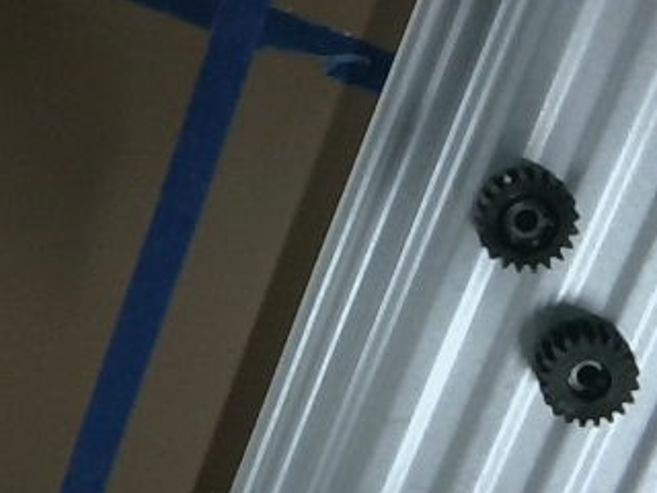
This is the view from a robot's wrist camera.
- If the gripper fingers can only open to 1 cm, is the small black toothed bearing gear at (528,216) too wide to fit between them?
- Yes
- Considering only horizontal position, should the small black toothed bearing gear be moved right or left to be centred in the frame?
- Left
